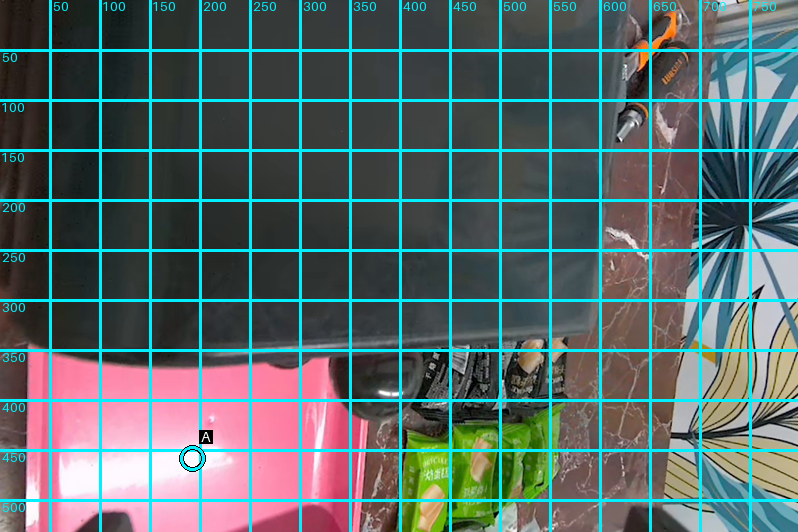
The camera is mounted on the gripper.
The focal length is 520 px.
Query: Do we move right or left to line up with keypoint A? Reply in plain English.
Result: Pretty sure it's left.
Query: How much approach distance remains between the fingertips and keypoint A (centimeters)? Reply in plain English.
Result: Estimated 14.1 centimeters.
